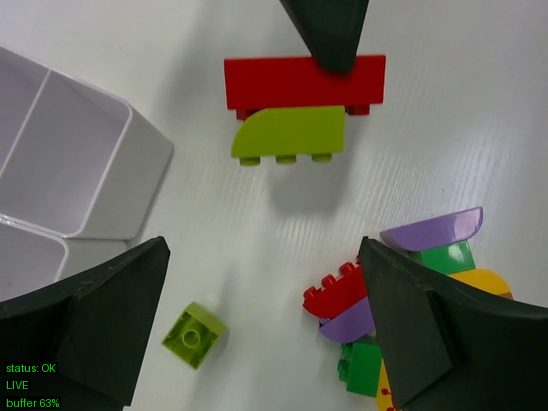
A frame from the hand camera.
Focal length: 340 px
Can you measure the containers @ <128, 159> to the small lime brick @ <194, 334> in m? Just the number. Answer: 0.132
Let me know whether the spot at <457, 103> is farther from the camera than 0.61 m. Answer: No.
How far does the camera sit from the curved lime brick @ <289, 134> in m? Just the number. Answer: 0.140
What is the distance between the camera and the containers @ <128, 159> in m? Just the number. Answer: 0.228
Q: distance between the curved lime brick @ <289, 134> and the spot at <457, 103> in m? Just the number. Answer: 0.192
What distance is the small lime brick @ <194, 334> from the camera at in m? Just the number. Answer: 0.243
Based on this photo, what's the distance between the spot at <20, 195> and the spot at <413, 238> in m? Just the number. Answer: 0.256
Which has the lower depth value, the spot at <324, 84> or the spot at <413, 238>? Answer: spot at <324, 84>
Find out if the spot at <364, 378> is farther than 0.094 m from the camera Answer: Yes.
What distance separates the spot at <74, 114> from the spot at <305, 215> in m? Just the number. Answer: 0.179
